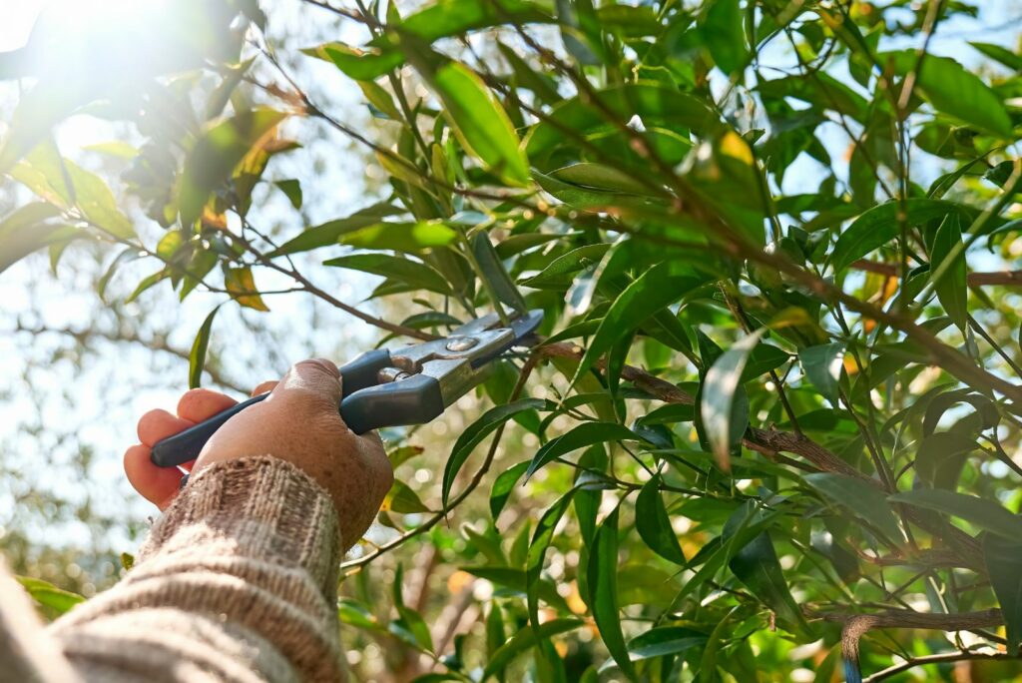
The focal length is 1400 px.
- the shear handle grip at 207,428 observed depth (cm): 69
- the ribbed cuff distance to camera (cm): 55
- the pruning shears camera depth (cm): 66
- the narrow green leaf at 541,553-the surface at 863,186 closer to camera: narrow green leaf at 541,553
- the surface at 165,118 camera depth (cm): 69
